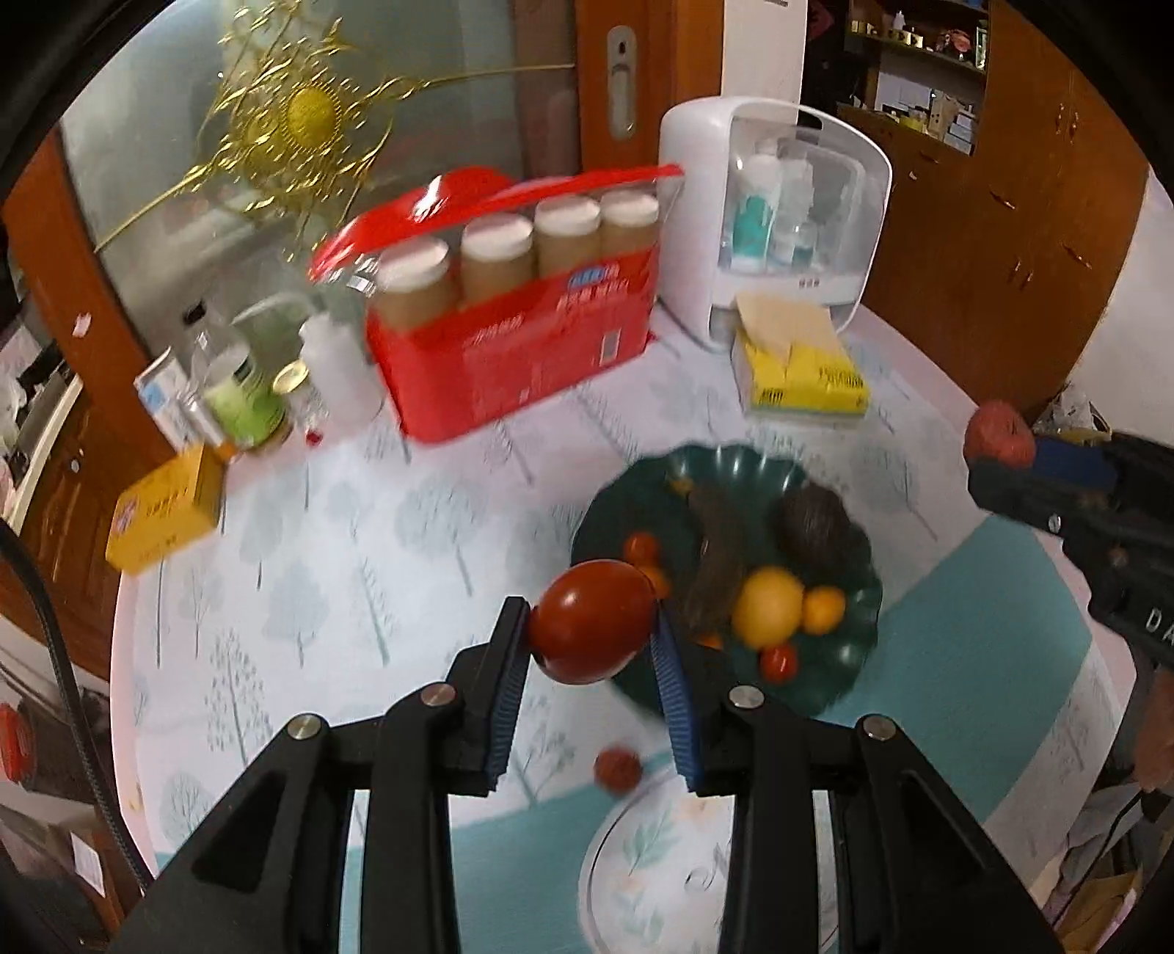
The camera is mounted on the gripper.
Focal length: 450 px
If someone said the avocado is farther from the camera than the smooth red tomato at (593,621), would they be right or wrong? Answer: Right.
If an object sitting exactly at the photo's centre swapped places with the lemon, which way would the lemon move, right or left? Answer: Left.
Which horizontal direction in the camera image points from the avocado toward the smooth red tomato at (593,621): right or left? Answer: Left.
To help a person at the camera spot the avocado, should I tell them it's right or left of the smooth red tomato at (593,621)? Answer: Right.
